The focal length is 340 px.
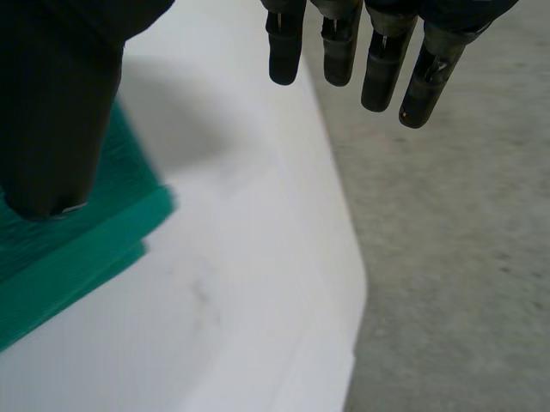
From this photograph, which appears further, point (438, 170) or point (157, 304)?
point (438, 170)

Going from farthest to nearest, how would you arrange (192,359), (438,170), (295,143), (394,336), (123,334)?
1. (394,336)
2. (438,170)
3. (295,143)
4. (192,359)
5. (123,334)

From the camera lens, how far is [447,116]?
0.466 meters

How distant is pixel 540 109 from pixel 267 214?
0.385 meters

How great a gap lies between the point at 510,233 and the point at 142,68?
1.723 feet

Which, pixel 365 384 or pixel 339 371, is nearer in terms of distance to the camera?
pixel 339 371

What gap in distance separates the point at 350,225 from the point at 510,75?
0.296 meters

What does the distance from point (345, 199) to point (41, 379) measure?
49.3 centimetres

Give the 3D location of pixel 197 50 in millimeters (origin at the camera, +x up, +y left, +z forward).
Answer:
(117, 57, 257)

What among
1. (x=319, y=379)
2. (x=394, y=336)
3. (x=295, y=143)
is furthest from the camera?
(x=394, y=336)

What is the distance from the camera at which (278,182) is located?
0.339 meters

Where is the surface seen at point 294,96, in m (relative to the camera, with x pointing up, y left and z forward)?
(0.138, -0.029, 0.437)

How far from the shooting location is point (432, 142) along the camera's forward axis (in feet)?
1.591

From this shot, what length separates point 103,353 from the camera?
15.0 cm

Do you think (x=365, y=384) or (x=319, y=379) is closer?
(x=319, y=379)

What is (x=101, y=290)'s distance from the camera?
15.5 cm

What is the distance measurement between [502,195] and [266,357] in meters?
0.412

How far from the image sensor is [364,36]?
470mm

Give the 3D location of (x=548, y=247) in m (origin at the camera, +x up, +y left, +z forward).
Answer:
(-0.063, -0.390, 0.473)

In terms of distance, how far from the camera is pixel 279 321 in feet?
0.954

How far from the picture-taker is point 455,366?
0.593 m

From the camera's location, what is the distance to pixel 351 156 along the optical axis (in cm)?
53.8

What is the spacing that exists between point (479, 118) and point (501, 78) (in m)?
0.054
